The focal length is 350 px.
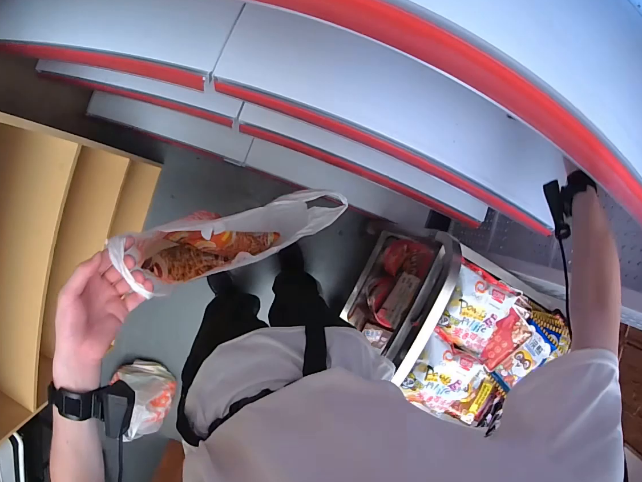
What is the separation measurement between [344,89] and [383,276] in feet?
2.565

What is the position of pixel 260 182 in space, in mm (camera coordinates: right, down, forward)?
(-244, -242, 1414)

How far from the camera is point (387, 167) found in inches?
32.56

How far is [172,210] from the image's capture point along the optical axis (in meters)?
1.403

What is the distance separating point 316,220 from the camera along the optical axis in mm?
771

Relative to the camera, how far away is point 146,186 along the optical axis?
1275 millimetres

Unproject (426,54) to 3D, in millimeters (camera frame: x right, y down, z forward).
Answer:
(87, -141, 234)

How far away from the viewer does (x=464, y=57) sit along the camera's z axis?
22.4cm

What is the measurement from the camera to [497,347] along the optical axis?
68.6 cm

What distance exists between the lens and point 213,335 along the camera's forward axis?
71.4 cm

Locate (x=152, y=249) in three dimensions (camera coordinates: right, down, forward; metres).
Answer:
(-0.422, 0.022, 0.809)

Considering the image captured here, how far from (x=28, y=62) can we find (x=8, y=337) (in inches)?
35.00

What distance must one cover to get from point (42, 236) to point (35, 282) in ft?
0.432

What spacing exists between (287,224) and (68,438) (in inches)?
27.21

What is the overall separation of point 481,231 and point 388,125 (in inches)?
27.03

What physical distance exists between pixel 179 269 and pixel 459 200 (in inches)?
28.87

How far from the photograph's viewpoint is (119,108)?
1144mm

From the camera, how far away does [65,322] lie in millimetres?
280
